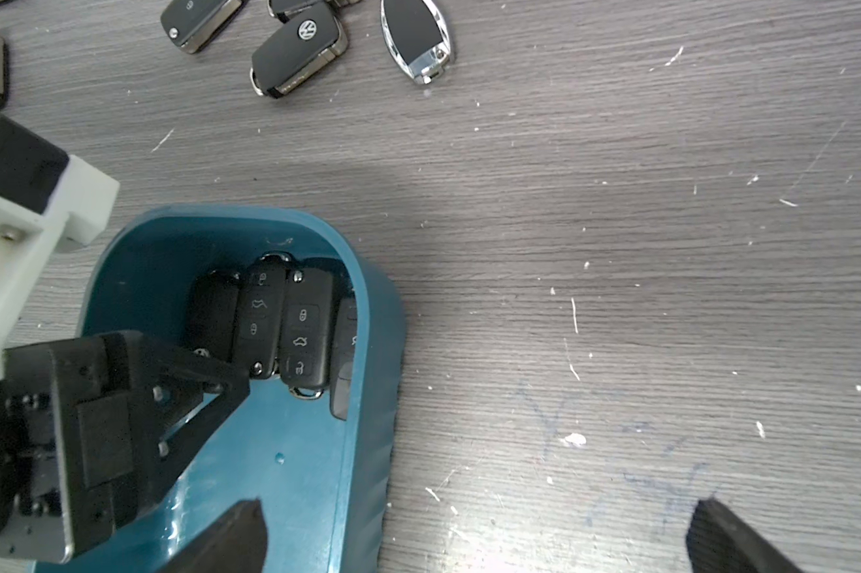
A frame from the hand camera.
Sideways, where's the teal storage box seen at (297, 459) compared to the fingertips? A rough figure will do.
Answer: Measured sideways from the fingers, the position of the teal storage box is 4 inches to the left.
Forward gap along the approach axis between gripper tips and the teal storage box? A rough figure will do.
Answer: Looking down the gripper's axis, the fingertips are behind the teal storage box by 5 inches.
